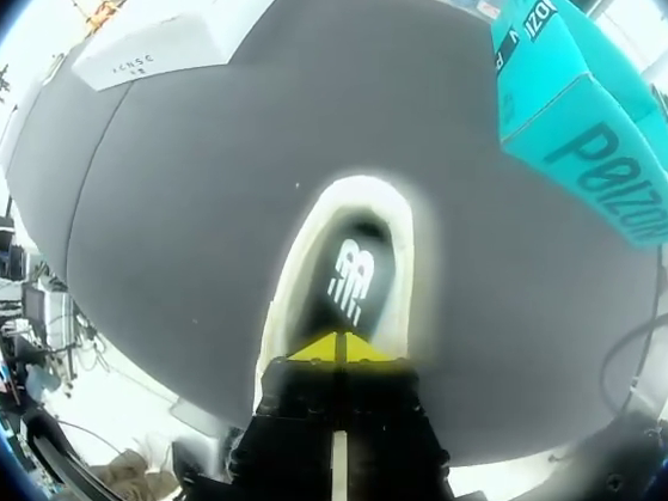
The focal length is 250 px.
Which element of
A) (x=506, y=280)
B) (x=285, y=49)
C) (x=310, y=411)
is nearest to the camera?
(x=310, y=411)

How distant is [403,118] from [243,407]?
0.352 metres

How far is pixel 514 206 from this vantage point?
0.223m

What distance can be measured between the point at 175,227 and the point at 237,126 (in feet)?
0.426

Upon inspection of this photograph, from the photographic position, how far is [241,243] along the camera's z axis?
231 millimetres

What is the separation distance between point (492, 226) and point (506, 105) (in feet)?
0.504

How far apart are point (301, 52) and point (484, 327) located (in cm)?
38.4

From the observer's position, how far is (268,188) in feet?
0.766

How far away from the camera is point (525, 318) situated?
8.46 inches

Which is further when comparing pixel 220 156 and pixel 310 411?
pixel 220 156

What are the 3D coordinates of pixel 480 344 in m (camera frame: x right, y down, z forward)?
(0.150, 0.099, 0.216)

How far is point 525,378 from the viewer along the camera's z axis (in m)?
0.210

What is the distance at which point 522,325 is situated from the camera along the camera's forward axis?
0.215 meters

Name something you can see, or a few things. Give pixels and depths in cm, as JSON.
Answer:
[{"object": "shoe", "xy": [347, 268], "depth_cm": 17.9}]

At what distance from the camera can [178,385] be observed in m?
0.226

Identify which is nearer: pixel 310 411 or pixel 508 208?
pixel 310 411

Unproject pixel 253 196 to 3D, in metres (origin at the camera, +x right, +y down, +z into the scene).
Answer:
(-0.078, -0.052, 0.234)

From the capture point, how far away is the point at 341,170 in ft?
0.761
